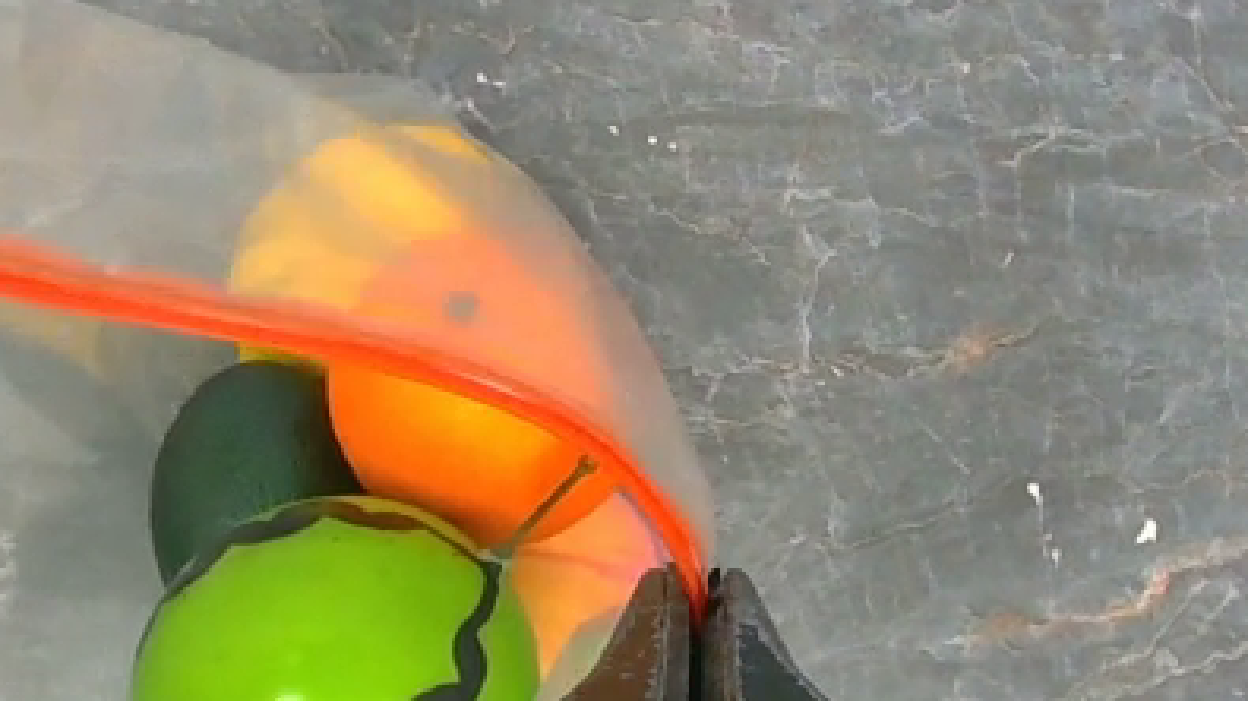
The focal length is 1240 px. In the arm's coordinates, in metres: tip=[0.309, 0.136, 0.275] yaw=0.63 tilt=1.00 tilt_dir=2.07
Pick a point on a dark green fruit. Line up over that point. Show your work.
Dark green fruit: at (248, 449)
Where the gripper would land: (544, 570)
Gap right in the image ~ -0.081 m
Gap up in the image ~ 0.030 m
Image right, in the arm's axes = (cos(yaw), sin(yaw)) = (cos(0.63), sin(0.63)) = (0.808, 0.589)
Image up, in the arm's axes = (-sin(yaw), cos(yaw)) = (-0.589, 0.808)
Move = gap right * image right + gap up * image up = -0.081 * (0.808, 0.589) + 0.030 * (-0.589, 0.808) = (-0.083, -0.023) m
Goal = tip + move = (0.309, 0.136) + (-0.083, -0.023) = (0.226, 0.113) m
Length of the move = sqrt((-0.083)**2 + (-0.023)**2) = 0.086 m
Lined up before the move (within 0.02 m)? 0.086 >= 0.02, so no
